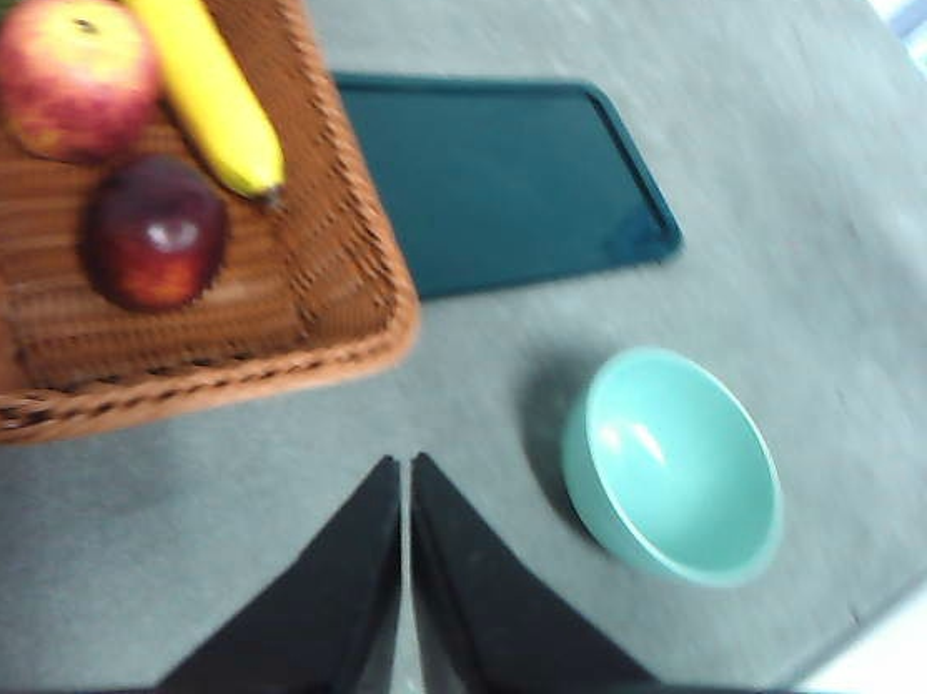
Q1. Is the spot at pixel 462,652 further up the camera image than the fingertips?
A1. no

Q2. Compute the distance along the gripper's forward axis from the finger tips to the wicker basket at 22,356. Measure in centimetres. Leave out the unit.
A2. 18.5

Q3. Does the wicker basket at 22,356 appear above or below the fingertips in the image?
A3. above

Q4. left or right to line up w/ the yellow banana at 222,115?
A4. left

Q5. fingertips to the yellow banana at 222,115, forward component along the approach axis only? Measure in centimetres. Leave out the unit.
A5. 27.4

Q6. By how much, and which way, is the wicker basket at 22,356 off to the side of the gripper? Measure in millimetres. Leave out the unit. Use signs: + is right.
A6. -163

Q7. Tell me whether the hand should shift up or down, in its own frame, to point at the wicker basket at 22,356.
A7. down

